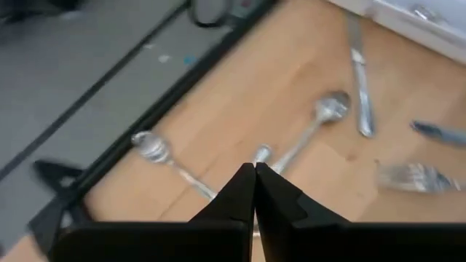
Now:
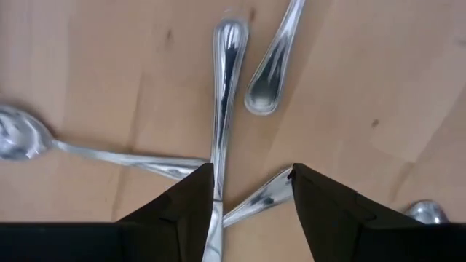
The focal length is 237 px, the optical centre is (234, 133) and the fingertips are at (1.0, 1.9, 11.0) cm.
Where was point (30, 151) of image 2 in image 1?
[158, 159]
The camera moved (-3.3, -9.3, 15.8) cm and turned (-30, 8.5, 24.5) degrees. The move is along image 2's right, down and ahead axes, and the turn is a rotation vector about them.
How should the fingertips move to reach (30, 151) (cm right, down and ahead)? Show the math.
Same point in image 1: (158, 159)
Lens distortion: small
Corrected for the turn = (158, 159) rotated by (30, -8.5, -24.5) degrees = (105, 73)
Shift in y = 73 - 151 = -78 px
Pixels from centre = 73 - 133 = -60 px
Depth = (focal length * move down - pixels from centre * move ahead) / shift = (237 * (-9.3) - (-60) * 15.8) / (-78) = (-2204.1 - (-948)) / (-78) = -1256.1 / (-78) = 16.1 cm
Right of the camera ~ -14.1 cm
Down from the camera ~ 1.3 cm
Offset = (right, down, depth) - fingertips = (-14.1, 1.3, 16.1) - (1.0, 1.9, 11.0) = (-15.1, -0.6, 5.1) cm
Between the fingers? no
